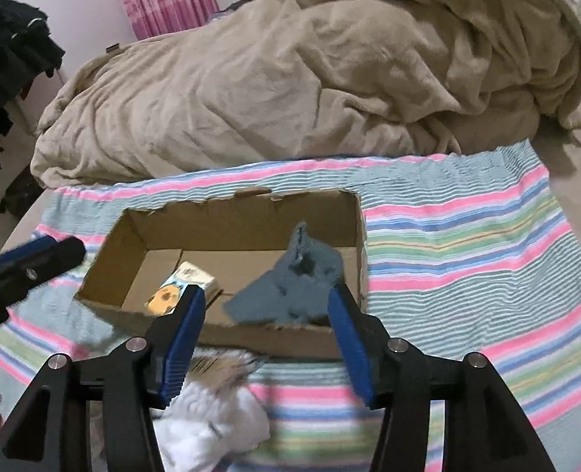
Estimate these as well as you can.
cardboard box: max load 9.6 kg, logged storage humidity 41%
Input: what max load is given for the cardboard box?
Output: 9.6 kg
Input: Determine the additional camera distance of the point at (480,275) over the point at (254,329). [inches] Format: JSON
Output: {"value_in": 2.6}
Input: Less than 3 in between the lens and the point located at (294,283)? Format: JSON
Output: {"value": false}
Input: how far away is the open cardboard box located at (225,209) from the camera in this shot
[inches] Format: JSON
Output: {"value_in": 10.4}
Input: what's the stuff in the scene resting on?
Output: A striped, multicolored cloth
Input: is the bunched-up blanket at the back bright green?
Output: No, it's beige/tan
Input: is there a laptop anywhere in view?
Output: No, no laptop
